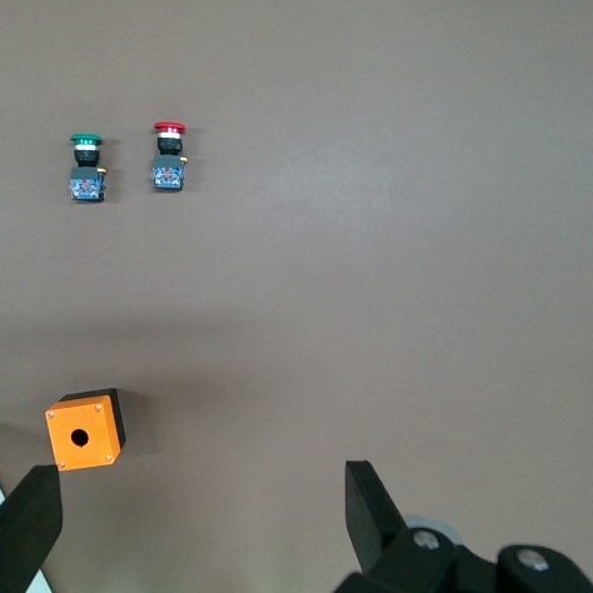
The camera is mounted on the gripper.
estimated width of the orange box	8 centimeters.
